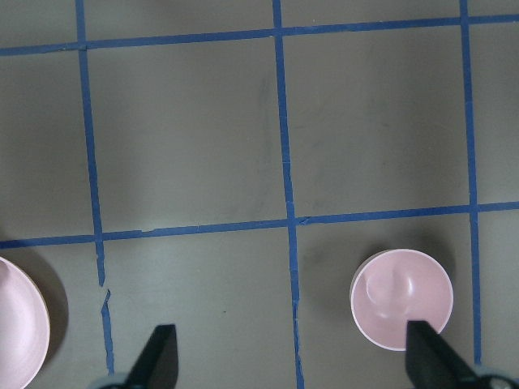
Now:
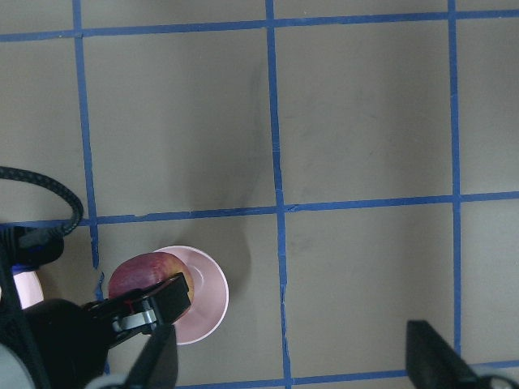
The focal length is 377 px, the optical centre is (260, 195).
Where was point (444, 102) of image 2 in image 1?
[459, 109]
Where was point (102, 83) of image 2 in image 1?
[107, 95]
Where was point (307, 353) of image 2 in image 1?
[322, 372]
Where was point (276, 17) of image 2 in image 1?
[284, 25]
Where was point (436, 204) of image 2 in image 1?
[453, 215]
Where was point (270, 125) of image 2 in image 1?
[279, 135]
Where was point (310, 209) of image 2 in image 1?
[322, 222]
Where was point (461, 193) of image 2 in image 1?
[479, 202]
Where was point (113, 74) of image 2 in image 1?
[118, 87]
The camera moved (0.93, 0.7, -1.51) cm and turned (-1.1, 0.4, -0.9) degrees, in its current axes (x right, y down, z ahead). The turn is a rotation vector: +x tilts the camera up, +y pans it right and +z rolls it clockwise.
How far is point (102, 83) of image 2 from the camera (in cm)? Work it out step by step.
Same point in image 1: (107, 95)
Lens distortion: small
Corrected for the turn = (107, 95) rotated by (1.1, -0.4, 0.9) degrees = (105, 84)
Shift in x = 105 - 102 = 3 px, too small to triangulate
Depth: about 47.2 cm
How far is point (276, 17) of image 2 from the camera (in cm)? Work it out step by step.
Same point in image 1: (284, 25)
Lens distortion: small
Corrected for the turn = (284, 25) rotated by (1.1, -0.4, 0.9) degrees = (284, 17)
Shift in x = 284 - 276 = 8 px, too small to triangulate
Depth: about 47.3 cm
